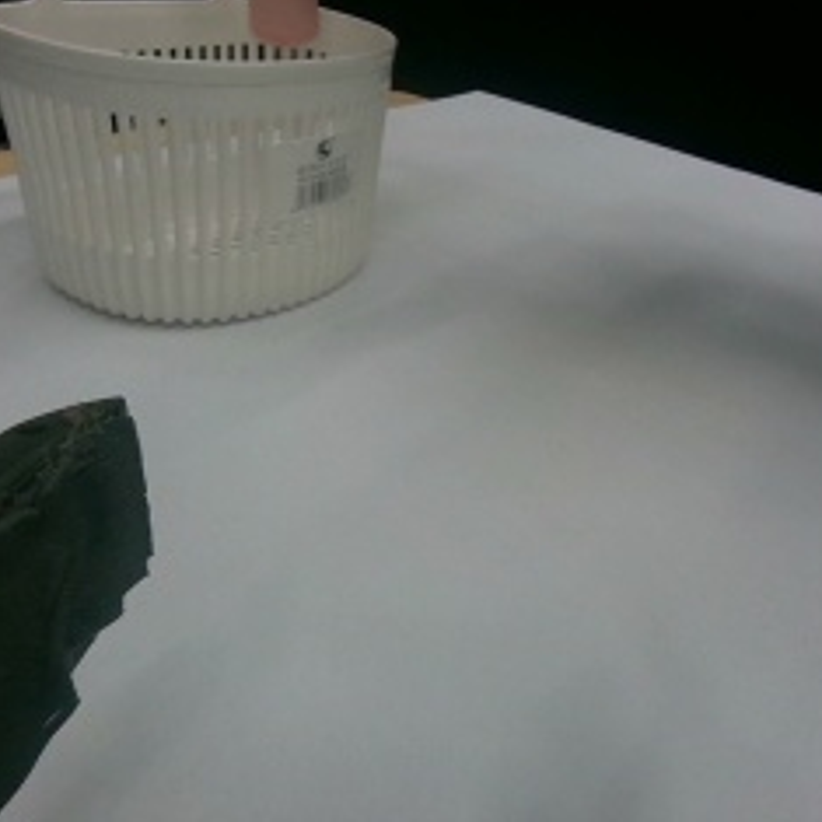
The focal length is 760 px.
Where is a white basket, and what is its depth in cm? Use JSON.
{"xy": [197, 134], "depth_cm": 25.6}
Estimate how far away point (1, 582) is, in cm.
6.4
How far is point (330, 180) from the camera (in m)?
0.301
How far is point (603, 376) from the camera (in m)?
0.315
